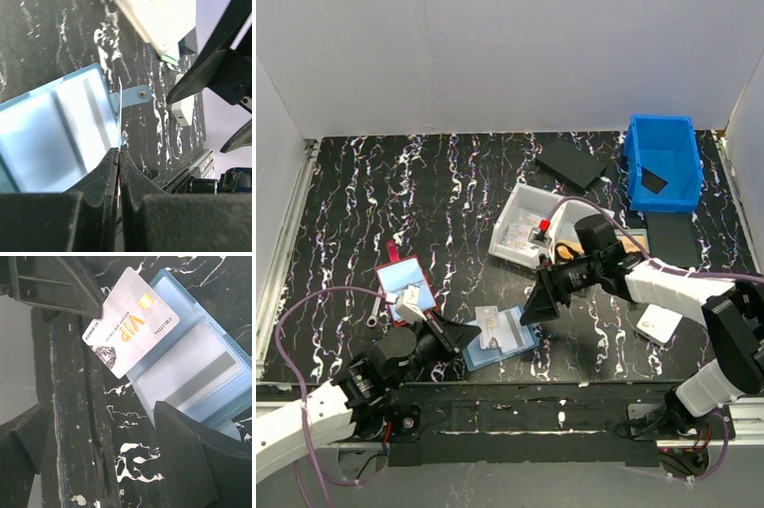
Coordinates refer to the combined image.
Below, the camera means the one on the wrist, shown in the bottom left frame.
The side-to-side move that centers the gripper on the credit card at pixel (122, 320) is 1.7 cm to the right.
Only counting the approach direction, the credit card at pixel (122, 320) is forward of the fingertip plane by 8.0 cm.
